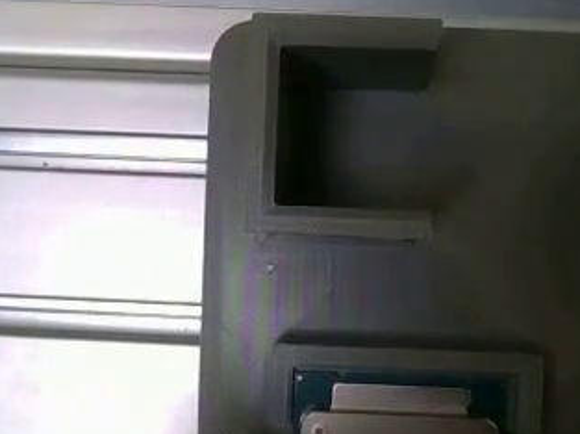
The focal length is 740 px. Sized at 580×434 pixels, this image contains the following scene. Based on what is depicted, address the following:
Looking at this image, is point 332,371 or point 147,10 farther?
point 147,10

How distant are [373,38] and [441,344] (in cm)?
7.1

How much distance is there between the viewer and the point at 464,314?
162 mm

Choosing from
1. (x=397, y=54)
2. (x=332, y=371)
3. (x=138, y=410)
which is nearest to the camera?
(x=397, y=54)

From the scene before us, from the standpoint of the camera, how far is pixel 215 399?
16.7 centimetres

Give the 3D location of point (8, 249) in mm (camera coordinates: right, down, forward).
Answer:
(-67, 8, 178)

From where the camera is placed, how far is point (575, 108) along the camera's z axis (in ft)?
0.528

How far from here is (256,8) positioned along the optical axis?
175mm

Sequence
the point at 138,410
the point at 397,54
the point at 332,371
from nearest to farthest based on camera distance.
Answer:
the point at 397,54, the point at 332,371, the point at 138,410

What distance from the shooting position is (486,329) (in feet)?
0.530

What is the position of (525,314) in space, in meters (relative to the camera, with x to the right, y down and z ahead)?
(0.053, 0.022, 0.161)

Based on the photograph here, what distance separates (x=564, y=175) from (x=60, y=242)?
0.387 ft

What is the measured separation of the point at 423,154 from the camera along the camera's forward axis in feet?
0.537

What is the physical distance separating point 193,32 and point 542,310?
103mm

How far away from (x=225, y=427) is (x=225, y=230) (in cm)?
4.5

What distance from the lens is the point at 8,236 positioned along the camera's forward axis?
0.585ft

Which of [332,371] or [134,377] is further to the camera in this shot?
[134,377]

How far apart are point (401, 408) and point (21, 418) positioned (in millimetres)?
92

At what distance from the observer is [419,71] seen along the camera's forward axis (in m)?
0.146

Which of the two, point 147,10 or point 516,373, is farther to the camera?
point 147,10

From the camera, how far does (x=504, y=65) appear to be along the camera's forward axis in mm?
163

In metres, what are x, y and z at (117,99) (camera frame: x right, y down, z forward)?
(-0.040, -0.027, 0.177)

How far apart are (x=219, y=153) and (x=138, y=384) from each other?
0.058 meters
